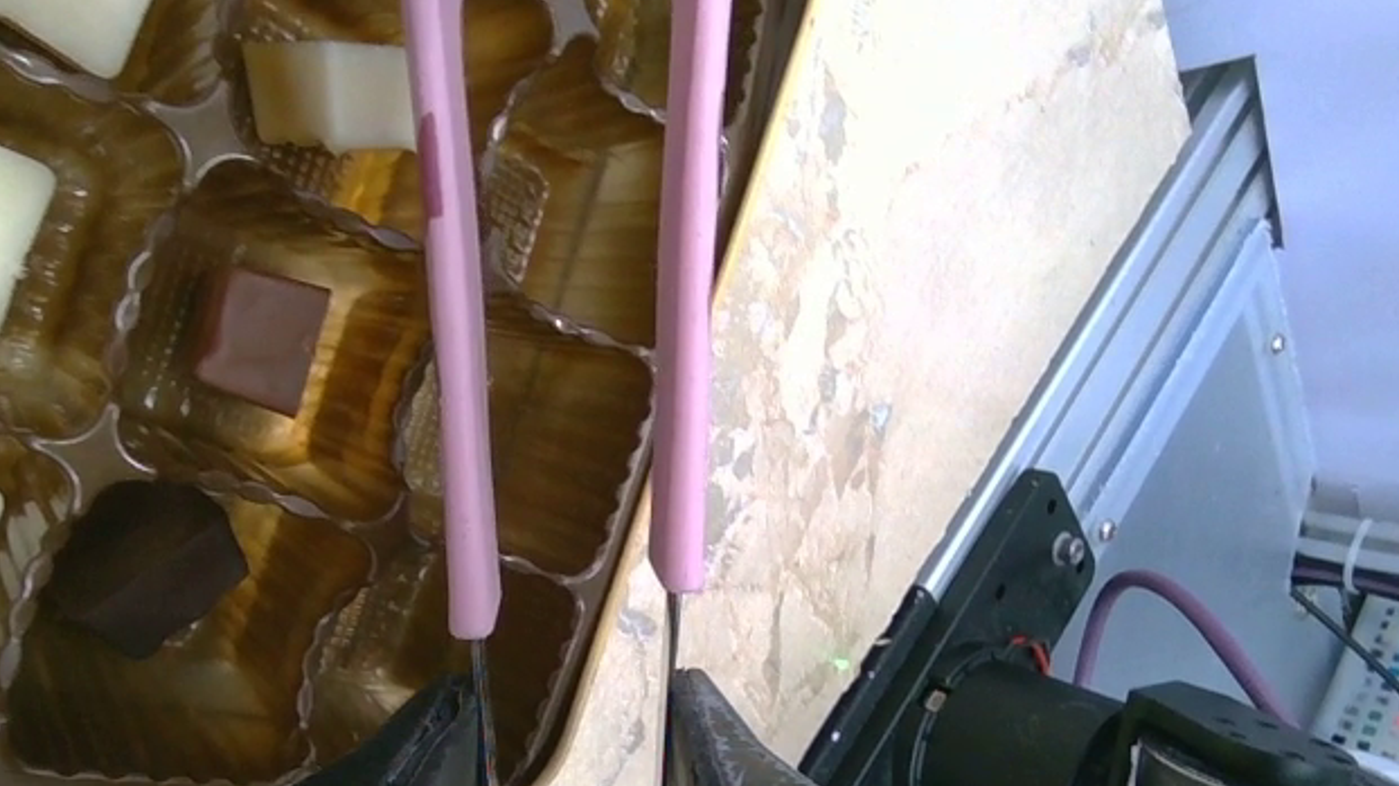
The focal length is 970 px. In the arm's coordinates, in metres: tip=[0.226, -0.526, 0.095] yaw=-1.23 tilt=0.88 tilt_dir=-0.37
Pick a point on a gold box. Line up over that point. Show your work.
Gold box: at (537, 672)
Where the gripper would land: (390, 597)
Error right in the picture ≈ 0.012 m
Error up in the picture ≈ -0.008 m
Picture right, in the arm's axes = (cos(yaw), sin(yaw)) = (cos(-1.23), sin(-1.23)) = (0.334, -0.942)
Picture up, in the arm's axes = (-sin(yaw), cos(yaw)) = (0.942, 0.334)
Move = error right × picture right + error up × picture up = 0.012 × (0.334, -0.942) + (-0.008) × (0.942, 0.334) = (-0.004, -0.014) m
Goal = tip + move = (0.226, -0.526) + (-0.004, -0.014) = (0.222, -0.540) m
Length of the move = √((-0.004)² + (-0.014)²) = 0.015 m
Lined up already (within 0.02 m)? 0.015 < 0.02, so yes
